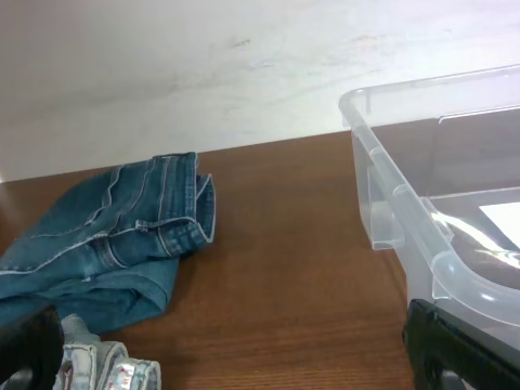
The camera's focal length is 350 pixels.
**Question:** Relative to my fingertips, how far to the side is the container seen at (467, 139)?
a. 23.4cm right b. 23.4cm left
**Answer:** a.

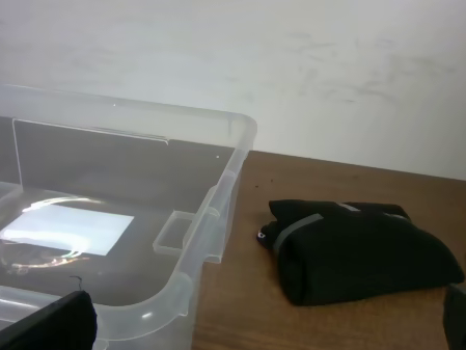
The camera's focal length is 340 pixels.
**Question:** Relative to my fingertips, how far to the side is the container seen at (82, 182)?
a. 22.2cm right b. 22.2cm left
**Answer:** b.

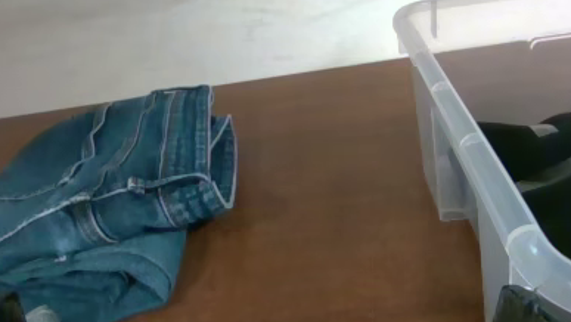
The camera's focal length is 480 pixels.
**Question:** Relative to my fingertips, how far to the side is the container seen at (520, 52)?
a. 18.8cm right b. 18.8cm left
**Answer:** a.

